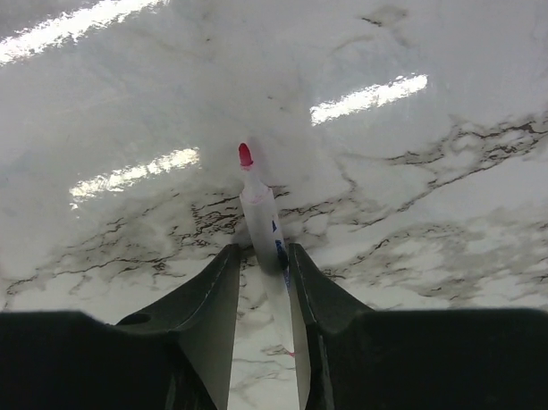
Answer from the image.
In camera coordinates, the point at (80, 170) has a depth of 5.1 inches.
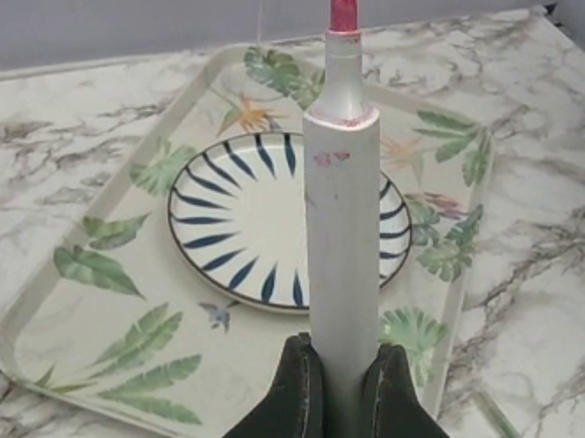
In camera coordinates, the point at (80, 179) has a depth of 24.3 inches.
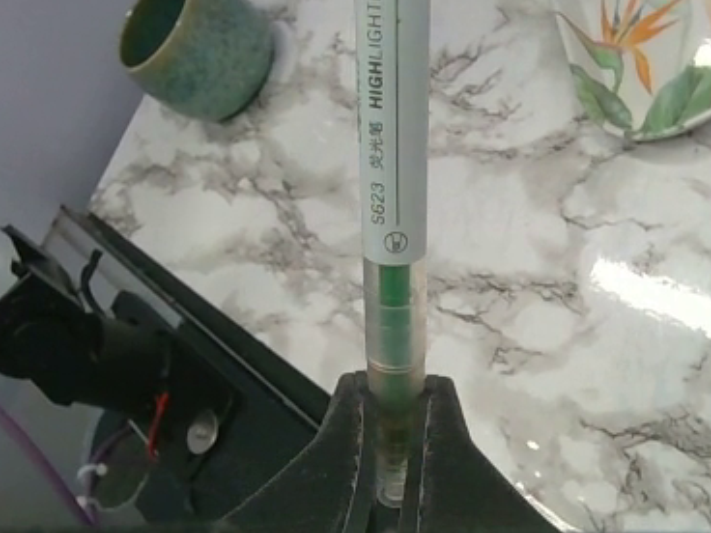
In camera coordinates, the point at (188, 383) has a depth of 21.2 inches.
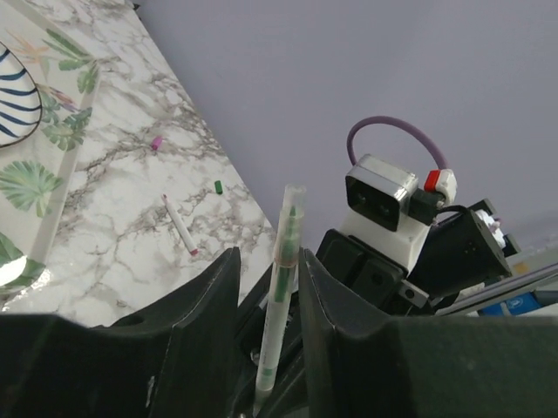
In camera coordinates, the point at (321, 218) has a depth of 34.6 inches.
